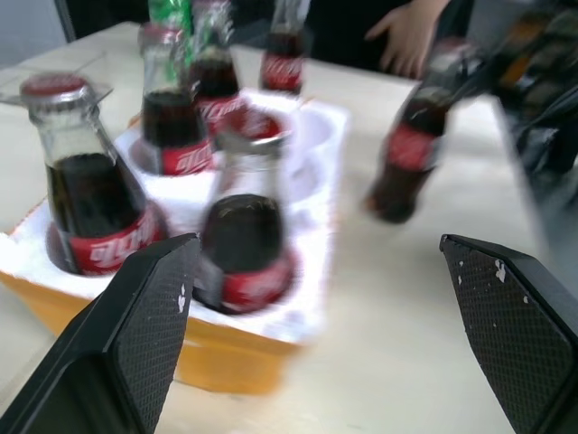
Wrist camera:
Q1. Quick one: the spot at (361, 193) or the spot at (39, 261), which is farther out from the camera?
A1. the spot at (361, 193)

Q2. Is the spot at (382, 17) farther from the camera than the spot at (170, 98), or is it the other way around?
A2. the spot at (382, 17)

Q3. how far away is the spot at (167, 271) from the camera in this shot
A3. about 7.7cm

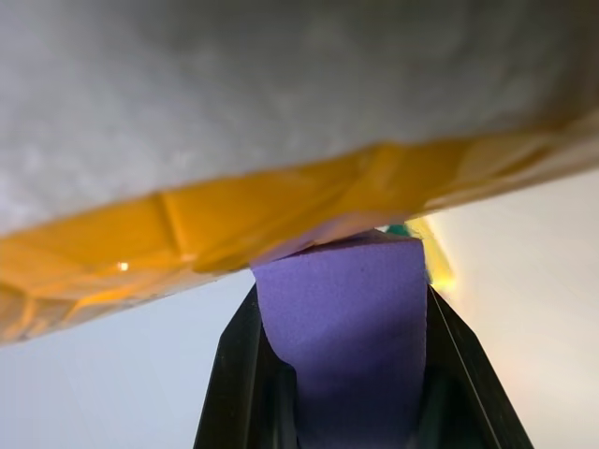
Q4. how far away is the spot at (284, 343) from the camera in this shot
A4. about 6.4cm

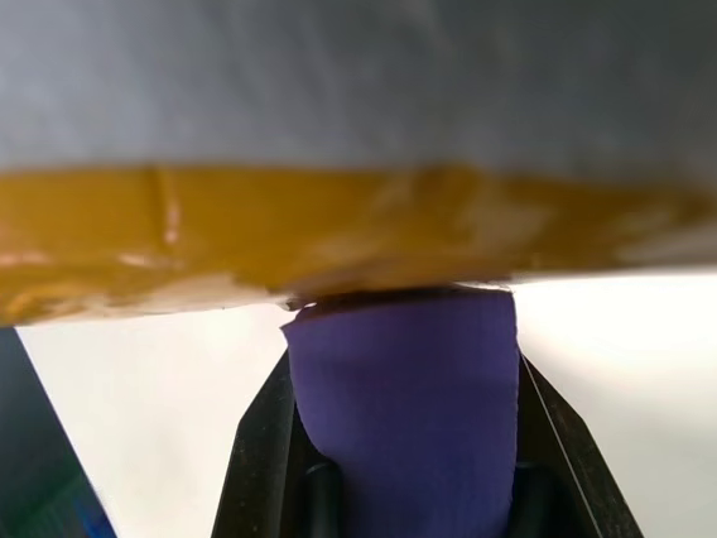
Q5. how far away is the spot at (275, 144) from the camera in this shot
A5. about 4.5cm

